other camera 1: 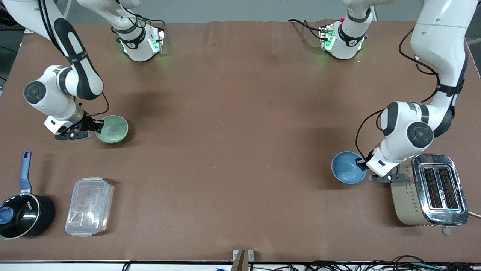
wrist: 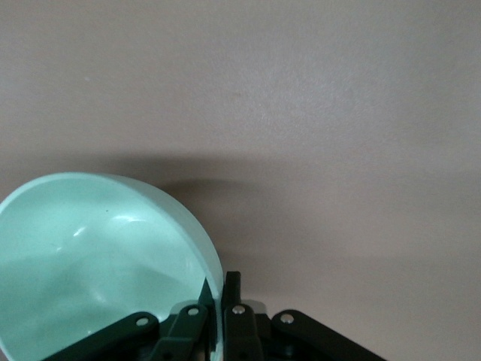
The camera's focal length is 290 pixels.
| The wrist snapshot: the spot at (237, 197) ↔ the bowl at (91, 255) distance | 10.1 centimeters. |
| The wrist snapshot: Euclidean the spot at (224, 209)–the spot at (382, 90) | 13.2 centimeters. |
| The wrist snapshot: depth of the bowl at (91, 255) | 18.4 centimeters. |
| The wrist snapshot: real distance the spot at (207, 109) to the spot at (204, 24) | 5.3 centimeters. |
